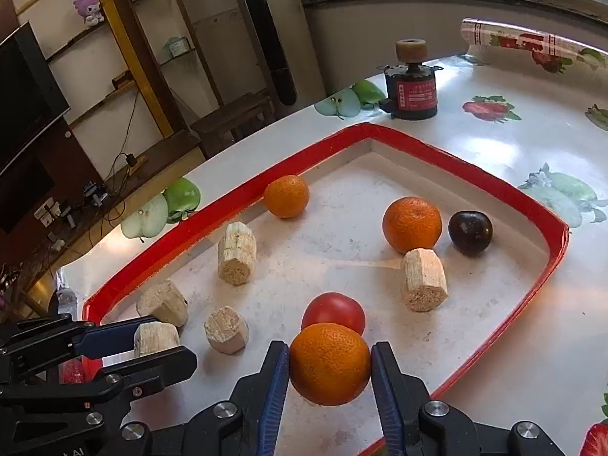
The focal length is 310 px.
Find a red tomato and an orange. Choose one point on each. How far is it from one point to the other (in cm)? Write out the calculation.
Red tomato: at (329, 308), depth ≈ 15.3 cm
Orange: at (329, 359), depth ≈ 11.2 cm
Difference in the image plane ≈ 1.4 cm
Depth difference = 15.3 - 11.2 = 4.1 cm
Straight-line distance = sqrt(difference in the image plane^2 + depth difference^2) = sqrt(1.4^2 + 4.1^2) = 4.3 cm
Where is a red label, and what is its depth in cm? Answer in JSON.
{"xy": [414, 94], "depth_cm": 29.3}
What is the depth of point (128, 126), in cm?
153.5
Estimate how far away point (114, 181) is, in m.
1.54
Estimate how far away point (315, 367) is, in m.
0.11
